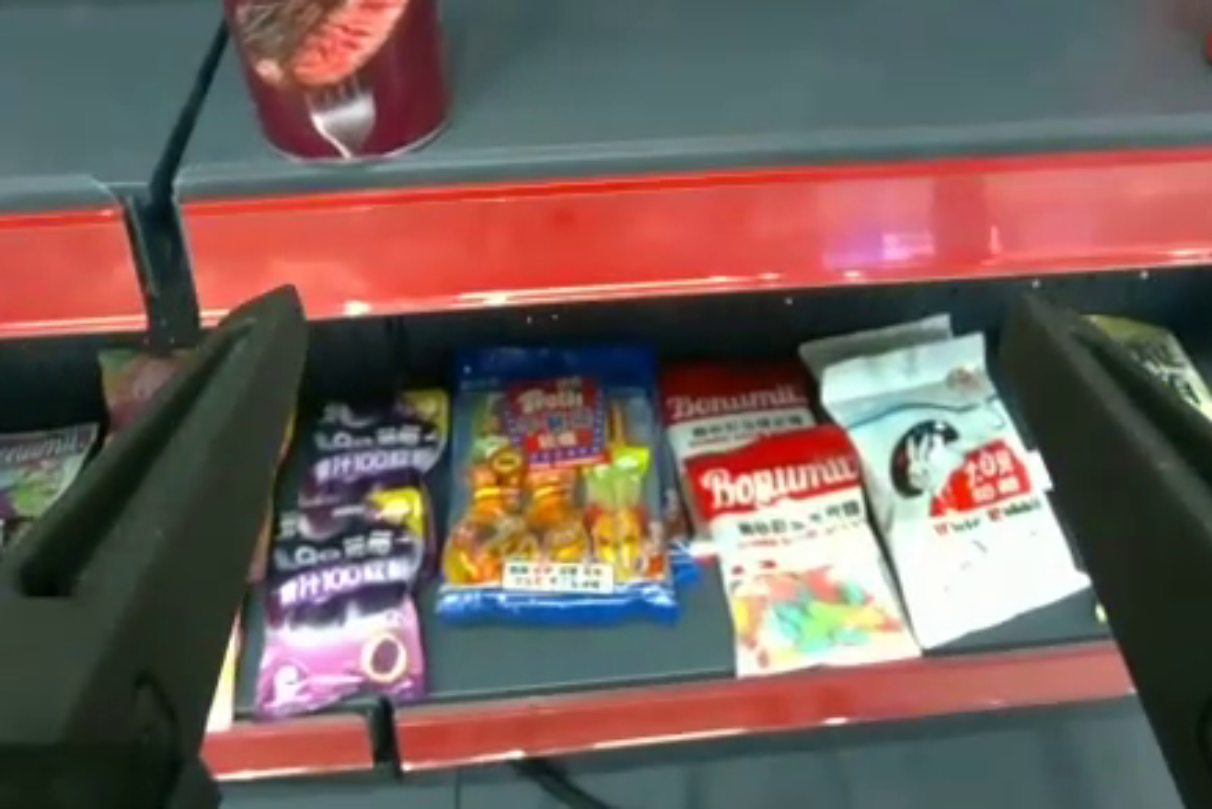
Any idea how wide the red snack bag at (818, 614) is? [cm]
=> Approximately 10.9 cm.
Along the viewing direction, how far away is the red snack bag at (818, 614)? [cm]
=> About 62.0 cm.
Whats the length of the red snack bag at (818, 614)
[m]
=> It's about 0.165 m long.
